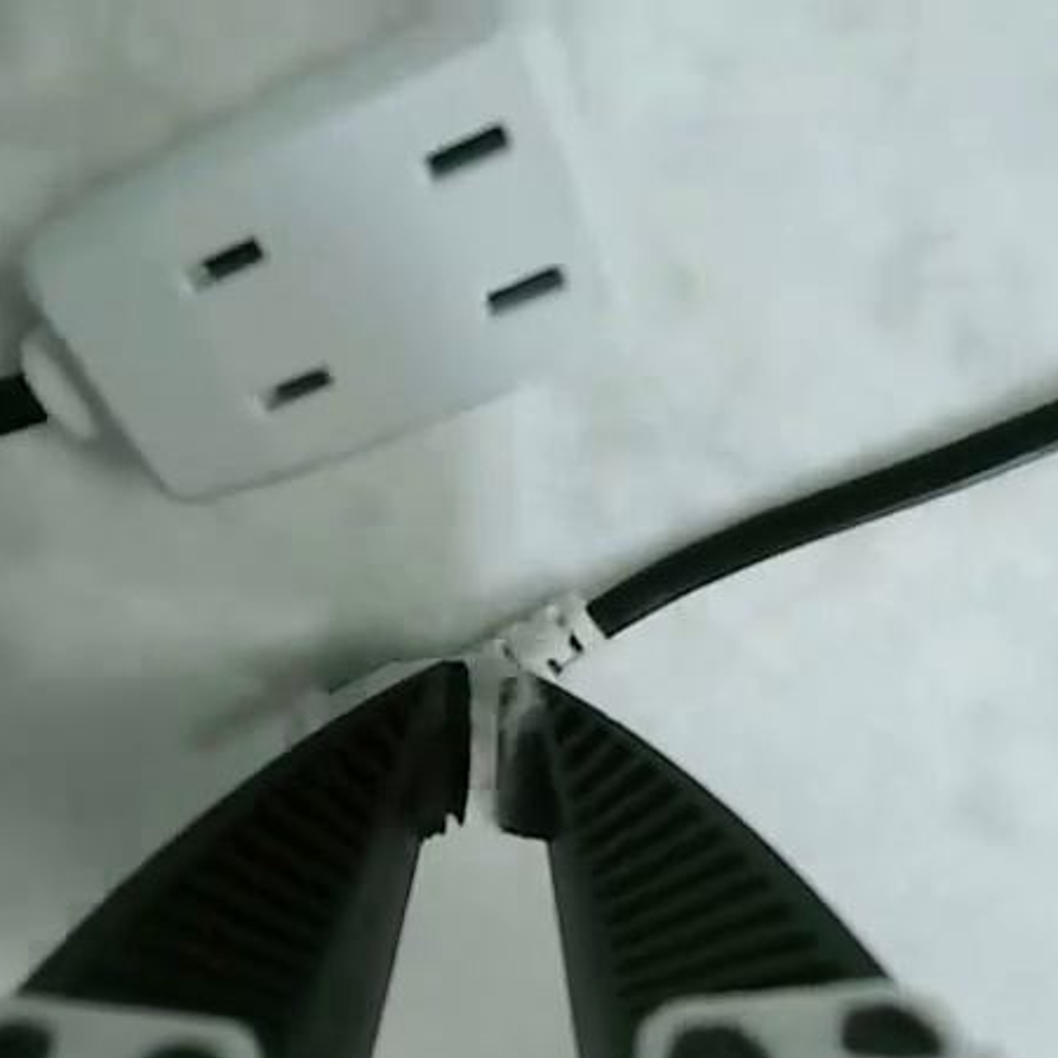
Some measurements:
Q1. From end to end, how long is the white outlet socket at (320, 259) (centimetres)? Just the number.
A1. 5.4

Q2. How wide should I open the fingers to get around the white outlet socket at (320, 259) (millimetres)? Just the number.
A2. 33

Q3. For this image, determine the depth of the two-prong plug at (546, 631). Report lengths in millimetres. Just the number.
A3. 138

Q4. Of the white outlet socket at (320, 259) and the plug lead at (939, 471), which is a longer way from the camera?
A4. plug lead

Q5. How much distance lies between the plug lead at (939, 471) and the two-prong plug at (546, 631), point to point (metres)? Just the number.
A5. 0.051

